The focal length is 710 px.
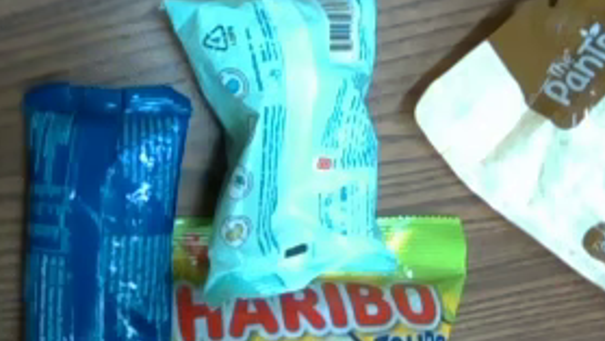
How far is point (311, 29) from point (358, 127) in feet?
0.14

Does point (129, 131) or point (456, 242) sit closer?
point (129, 131)

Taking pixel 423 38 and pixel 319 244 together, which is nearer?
pixel 319 244

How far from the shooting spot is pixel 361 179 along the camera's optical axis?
0.28 m

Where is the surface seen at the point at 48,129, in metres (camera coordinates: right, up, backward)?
(-0.093, 0.015, -0.256)

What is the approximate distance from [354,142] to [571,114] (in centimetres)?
10.2

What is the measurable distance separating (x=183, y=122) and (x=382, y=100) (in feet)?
0.29

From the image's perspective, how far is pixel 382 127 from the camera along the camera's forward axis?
306mm

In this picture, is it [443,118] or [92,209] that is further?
[443,118]

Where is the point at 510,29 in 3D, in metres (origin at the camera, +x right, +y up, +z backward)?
(0.089, 0.061, -0.303)

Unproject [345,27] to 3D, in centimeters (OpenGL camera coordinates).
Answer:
(1.6, 5.4, -26.3)

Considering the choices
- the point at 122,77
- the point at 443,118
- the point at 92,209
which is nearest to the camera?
the point at 92,209

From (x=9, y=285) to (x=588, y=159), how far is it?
249 mm

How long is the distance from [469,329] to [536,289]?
0.124ft

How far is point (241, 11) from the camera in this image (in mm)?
252

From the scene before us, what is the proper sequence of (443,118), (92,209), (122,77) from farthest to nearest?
(443,118), (122,77), (92,209)

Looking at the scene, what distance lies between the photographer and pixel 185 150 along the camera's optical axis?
0.29m

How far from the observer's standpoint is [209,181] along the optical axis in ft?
0.95

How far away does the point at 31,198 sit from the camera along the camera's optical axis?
0.26 meters

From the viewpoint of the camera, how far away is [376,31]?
11.73 inches

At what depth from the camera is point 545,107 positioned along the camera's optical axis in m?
0.31

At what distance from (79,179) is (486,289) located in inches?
7.53

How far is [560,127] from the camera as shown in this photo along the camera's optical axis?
0.31 m
